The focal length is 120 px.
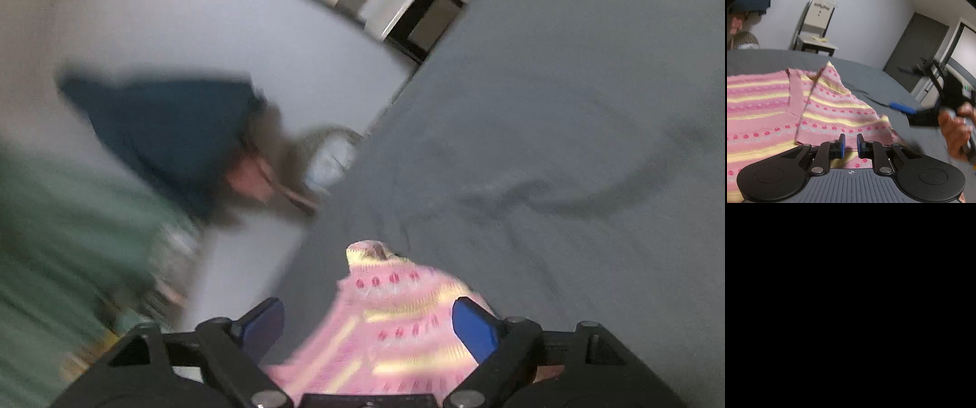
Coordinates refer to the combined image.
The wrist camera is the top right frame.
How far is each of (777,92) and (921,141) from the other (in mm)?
370

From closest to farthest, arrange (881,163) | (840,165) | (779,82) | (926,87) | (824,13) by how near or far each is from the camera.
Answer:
1. (881,163)
2. (840,165)
3. (779,82)
4. (824,13)
5. (926,87)

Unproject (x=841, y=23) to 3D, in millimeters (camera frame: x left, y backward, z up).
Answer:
(143, -1323, 1200)

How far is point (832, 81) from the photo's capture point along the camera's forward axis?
0.24 meters

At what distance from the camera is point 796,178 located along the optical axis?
49 millimetres

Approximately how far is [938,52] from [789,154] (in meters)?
2.64

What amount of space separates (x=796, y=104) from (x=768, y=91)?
0.06 meters

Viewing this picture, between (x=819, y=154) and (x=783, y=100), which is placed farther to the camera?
(x=783, y=100)

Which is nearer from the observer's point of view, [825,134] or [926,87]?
[825,134]

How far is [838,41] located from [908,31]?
1737 millimetres

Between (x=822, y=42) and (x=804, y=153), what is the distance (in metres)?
1.28

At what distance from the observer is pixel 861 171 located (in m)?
0.06

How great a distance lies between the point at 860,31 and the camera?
1558mm

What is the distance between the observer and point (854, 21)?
4.535 feet

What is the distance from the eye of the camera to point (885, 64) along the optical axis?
8.110ft

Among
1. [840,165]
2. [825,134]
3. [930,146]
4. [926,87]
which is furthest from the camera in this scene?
[926,87]

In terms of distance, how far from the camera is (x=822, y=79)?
233mm

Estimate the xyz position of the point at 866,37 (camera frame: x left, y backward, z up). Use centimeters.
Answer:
(-26.7, -170.2, 122.1)

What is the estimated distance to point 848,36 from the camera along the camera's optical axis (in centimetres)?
153.6

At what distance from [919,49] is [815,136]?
8.580ft

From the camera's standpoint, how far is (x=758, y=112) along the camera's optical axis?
0.13m

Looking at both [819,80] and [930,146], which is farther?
[930,146]

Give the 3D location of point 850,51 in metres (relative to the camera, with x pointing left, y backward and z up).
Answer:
(0.013, -1.742, 0.946)
